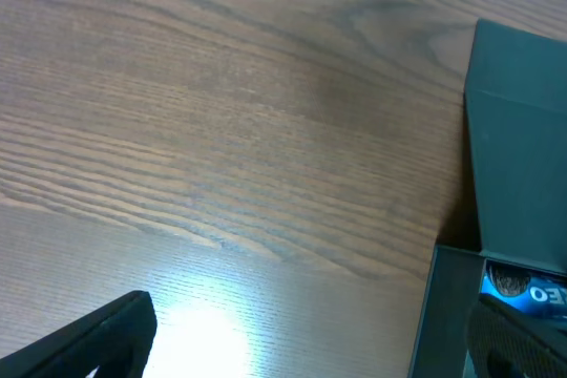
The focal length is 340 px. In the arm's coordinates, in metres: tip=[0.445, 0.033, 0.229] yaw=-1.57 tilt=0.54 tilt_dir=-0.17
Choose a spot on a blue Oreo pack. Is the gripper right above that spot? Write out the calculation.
Blue Oreo pack: pixel (551, 298)
Where the gripper would land: (281, 241)
Error right in the image ≈ 0.243 m
Error up in the image ≈ -0.047 m
Image right, in the arm's axes = (cos(yaw), sin(yaw)) = (cos(-1.57), sin(-1.57)) = (0.001, -1.000)
Image up, in the arm's axes = (-sin(yaw), cos(yaw)) = (1.000, 0.001)
Move = error right × image right + error up × image up = 0.243 × (0.001, -1.000) + (-0.047) × (1.000, 0.001) = (-0.047, -0.243) m
Target = tip + move = (0.445, 0.033) + (-0.047, -0.243) = (0.398, -0.210) m
Distance to move = √((-0.047)² + (-0.243)²) = 0.248 m
Lined up (within 0.02 m)? 0.248 ≥ 0.02, so no
